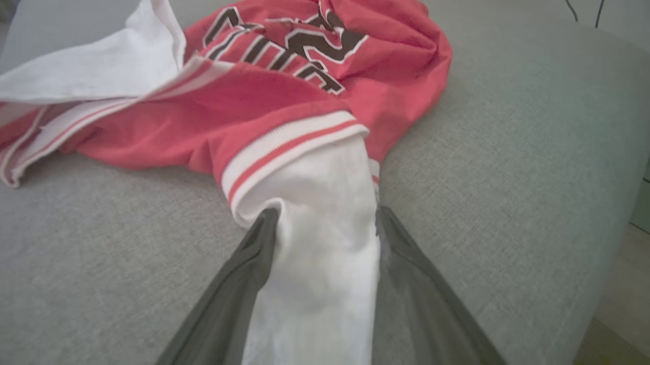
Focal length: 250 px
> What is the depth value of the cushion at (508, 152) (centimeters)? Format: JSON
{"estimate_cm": 17.5}
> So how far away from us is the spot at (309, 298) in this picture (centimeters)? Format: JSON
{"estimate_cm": 10.1}
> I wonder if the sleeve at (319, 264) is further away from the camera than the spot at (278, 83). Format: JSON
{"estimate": false}
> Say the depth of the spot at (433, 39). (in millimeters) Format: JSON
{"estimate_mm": 190}
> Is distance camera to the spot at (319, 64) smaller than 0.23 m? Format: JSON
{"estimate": true}
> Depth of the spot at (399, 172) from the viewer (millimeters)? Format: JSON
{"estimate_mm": 155}
